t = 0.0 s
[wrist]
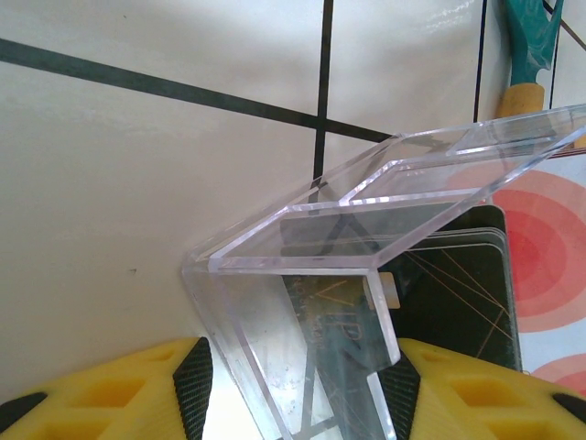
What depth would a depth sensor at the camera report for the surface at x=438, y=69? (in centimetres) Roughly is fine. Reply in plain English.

15 centimetres from the camera.

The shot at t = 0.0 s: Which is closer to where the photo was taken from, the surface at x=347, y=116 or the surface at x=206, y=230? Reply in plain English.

The surface at x=206, y=230 is nearer.

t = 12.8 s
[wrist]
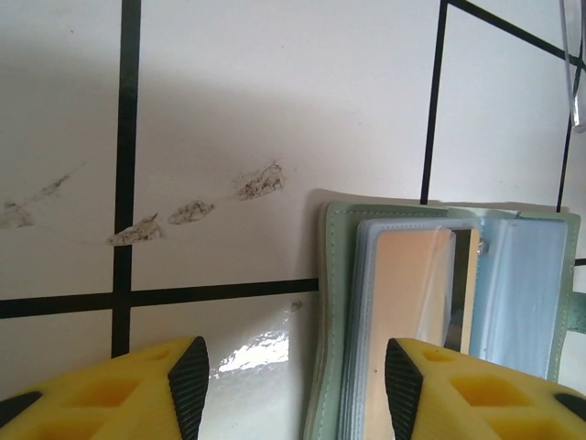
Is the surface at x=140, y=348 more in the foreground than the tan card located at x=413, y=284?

yes

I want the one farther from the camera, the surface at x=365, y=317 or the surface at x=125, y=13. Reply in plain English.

The surface at x=365, y=317 is deeper.

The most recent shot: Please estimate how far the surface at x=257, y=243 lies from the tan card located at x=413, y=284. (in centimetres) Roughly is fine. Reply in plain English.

6 centimetres

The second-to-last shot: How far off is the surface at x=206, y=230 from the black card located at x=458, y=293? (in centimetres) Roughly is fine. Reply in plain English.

Roughly 6 centimetres in a straight line.

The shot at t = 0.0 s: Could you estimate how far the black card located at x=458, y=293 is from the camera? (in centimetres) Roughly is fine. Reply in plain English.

The camera is 8 centimetres from the black card located at x=458, y=293.

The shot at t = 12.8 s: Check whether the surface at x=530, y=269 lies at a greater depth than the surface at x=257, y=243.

yes

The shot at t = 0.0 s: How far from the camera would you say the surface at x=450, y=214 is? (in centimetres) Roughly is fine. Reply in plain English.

About 8 centimetres from the camera.

